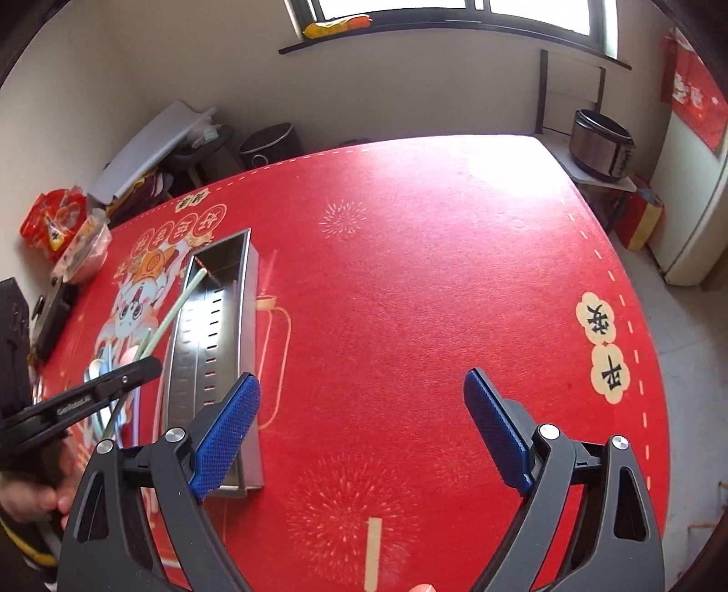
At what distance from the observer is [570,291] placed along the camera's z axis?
221 millimetres

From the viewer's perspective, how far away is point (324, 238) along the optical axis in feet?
1.071

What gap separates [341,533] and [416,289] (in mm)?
224

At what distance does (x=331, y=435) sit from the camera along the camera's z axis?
0.677 feet

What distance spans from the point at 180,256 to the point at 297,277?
24.7 cm

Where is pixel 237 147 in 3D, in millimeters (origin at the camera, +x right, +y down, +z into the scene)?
(-543, -690, 1033)

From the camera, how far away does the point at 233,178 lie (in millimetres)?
493

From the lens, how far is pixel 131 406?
257 millimetres

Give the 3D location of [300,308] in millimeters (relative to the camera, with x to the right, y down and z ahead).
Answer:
(-59, 6, 279)

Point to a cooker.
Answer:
[600,145]

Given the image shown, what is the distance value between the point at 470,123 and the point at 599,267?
41.25 inches

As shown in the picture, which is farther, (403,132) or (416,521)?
(403,132)

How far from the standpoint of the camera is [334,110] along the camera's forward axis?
0.958 m

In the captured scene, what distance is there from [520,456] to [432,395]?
146mm

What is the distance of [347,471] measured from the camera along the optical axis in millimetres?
188

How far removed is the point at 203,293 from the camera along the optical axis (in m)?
0.317

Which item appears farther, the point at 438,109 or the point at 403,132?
the point at 403,132

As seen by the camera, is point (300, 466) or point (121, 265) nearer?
point (300, 466)
